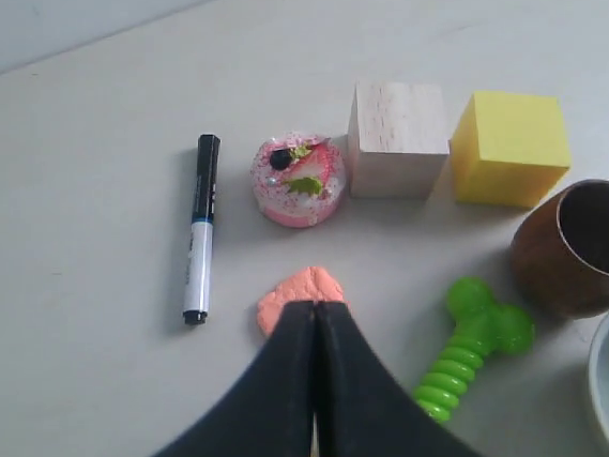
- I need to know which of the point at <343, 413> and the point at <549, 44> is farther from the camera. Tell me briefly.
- The point at <549, 44> is the farther one.
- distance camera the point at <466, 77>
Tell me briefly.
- Estimated at 448 mm.
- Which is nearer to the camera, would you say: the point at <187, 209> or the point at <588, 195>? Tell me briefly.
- The point at <588, 195>, I think.
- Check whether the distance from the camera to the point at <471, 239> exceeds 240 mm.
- yep
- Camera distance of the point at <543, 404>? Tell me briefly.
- Close to 335 mm.
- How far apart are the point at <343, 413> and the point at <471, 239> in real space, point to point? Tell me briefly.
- My estimate is 329 mm.
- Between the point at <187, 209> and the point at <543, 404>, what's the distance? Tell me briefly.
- Estimated: 270 mm.
